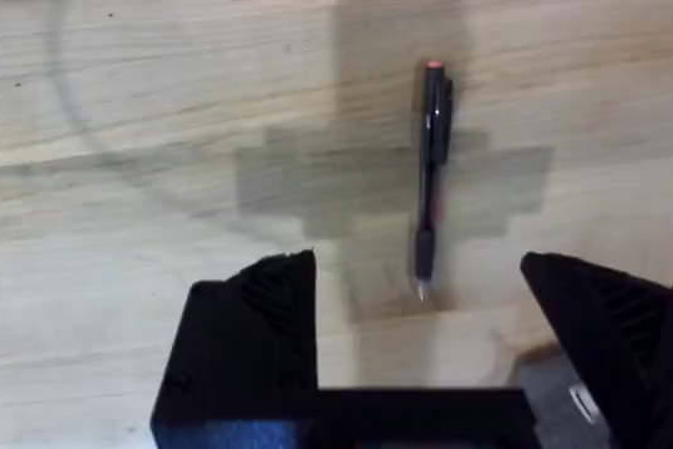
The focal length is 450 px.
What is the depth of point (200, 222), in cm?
27.7
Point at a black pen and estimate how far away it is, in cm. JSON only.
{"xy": [436, 117], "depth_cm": 24.7}
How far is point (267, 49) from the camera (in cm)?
23.8
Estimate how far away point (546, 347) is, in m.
0.323
